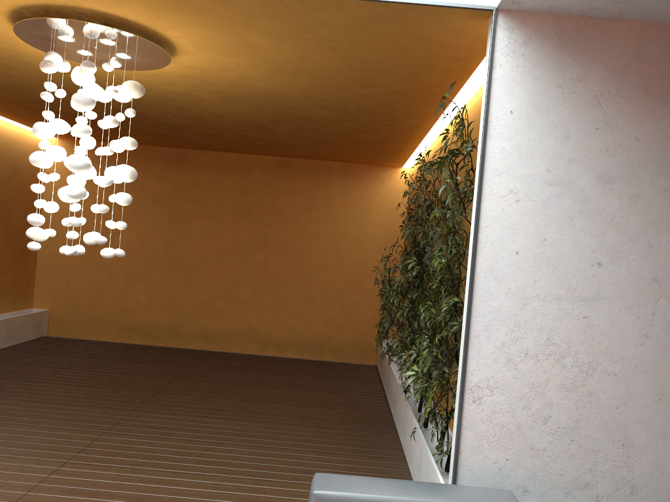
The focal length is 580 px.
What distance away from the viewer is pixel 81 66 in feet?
12.6

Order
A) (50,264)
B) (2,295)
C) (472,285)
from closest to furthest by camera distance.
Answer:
1. (472,285)
2. (2,295)
3. (50,264)

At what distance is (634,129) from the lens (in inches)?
118

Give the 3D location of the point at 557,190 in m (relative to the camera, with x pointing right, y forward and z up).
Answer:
(1.15, 3.01, 0.31)

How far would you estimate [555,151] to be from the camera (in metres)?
3.01

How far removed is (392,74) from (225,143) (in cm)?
416

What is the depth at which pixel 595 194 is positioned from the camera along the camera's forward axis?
3.01 m

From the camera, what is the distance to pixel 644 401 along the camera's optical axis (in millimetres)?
3006

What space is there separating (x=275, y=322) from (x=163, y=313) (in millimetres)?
1694

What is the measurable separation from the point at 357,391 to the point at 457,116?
4352mm

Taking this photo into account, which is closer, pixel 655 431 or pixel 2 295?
pixel 655 431

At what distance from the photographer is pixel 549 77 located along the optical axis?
3006mm

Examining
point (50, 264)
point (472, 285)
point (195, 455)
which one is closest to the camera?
point (472, 285)

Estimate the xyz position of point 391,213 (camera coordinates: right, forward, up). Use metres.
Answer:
(0.85, 8.72, 0.57)

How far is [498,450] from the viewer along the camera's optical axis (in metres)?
3.01

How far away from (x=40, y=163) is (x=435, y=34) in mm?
2606

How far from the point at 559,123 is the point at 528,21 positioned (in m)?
0.55

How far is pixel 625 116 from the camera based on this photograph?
300 centimetres

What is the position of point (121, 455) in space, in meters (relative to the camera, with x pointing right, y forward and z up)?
(-1.60, 4.34, -1.53)

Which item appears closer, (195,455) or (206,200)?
(195,455)

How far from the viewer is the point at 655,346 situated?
9.86ft

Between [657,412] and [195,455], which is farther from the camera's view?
[195,455]

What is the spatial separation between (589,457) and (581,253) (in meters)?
1.06
